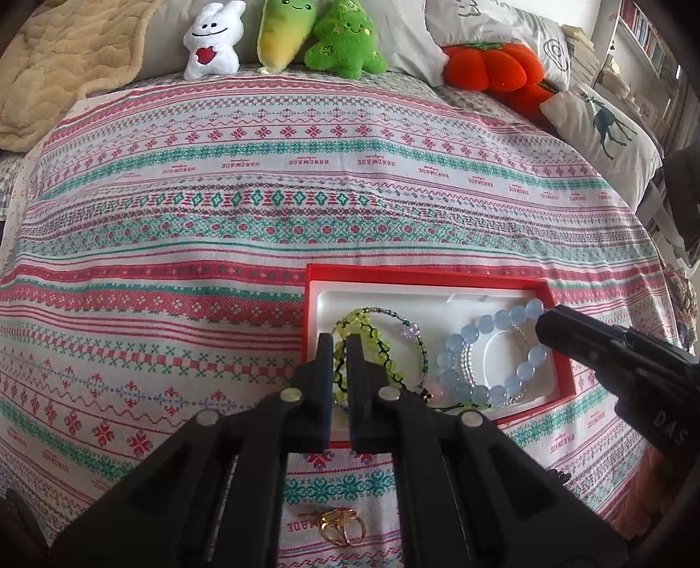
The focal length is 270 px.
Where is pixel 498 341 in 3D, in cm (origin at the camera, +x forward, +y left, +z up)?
(15.3, -10.7, -4.4)

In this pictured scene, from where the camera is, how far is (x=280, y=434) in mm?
62

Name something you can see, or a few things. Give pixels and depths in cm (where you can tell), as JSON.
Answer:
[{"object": "red-rimmed white tray", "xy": [419, 272], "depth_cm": 15.0}, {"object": "green beaded bracelet", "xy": [350, 323]}, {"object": "pale blue beaded bracelet", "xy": [489, 354]}, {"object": "patterned bedspread", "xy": [218, 244], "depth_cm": 18.1}]

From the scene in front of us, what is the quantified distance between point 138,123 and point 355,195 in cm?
31.1

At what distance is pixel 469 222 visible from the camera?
0.251m

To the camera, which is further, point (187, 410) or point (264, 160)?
point (264, 160)

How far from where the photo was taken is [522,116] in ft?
1.748

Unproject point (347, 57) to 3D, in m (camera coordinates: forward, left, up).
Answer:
(0.378, -0.016, 0.402)

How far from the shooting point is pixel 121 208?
0.583 ft

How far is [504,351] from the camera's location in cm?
15.0

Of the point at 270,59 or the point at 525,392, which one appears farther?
the point at 270,59

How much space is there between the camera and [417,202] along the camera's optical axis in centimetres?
24.9

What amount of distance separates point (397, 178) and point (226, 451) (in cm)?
26.5

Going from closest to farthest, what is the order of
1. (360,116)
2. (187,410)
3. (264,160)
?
1. (187,410)
2. (264,160)
3. (360,116)

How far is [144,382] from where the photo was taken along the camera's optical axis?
0.124 metres

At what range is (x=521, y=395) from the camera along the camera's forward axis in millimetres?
129

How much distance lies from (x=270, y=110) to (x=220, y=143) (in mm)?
73

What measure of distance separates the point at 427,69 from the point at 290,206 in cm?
61.8
